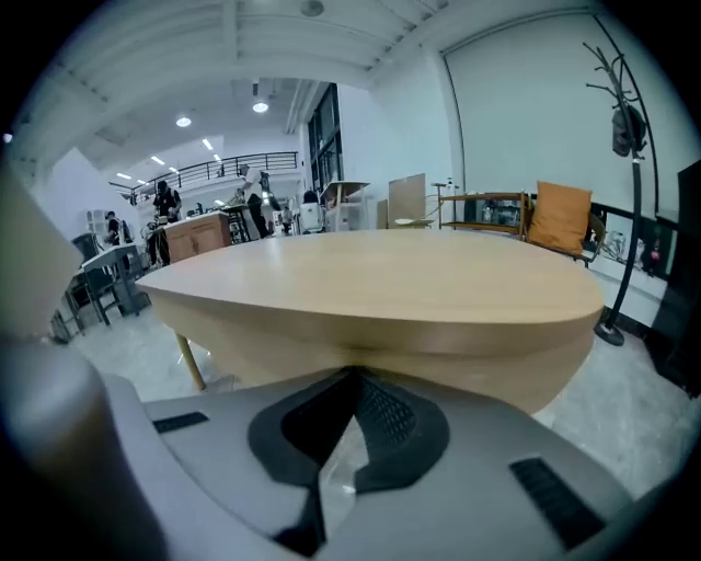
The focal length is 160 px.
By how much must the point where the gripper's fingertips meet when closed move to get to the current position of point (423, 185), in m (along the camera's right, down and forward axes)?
(0.783, -1.142, 1.476)

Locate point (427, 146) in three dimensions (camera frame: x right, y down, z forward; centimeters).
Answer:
(79.0, -146.0, 135.6)

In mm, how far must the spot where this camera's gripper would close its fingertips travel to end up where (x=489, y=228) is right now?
1329

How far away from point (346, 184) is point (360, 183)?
0.652 feet

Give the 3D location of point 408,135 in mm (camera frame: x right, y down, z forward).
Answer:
(649, -1755, 1500)

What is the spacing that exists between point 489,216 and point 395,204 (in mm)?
1138

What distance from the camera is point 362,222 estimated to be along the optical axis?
2.56 meters

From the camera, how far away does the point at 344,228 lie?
8.107ft

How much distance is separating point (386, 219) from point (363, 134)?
1.57 meters

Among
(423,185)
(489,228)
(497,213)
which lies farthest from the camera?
(423,185)

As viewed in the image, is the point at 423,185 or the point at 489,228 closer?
the point at 489,228

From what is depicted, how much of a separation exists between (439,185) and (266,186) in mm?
2750

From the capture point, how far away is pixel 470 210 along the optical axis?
149.3 cm

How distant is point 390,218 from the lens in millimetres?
2177

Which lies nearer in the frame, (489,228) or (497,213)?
(489,228)

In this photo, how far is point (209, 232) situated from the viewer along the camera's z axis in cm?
120.8

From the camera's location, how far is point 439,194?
3.876ft

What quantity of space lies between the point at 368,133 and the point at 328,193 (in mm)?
1181

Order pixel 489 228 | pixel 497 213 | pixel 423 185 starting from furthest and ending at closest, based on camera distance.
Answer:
pixel 423 185 → pixel 497 213 → pixel 489 228

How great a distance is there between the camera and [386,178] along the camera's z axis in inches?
81.40

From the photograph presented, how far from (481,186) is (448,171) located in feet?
1.15

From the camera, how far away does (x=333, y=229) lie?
2.57 m

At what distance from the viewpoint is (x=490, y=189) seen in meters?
1.14

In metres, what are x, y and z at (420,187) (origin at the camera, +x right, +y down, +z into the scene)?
(0.756, -1.088, 1.632)
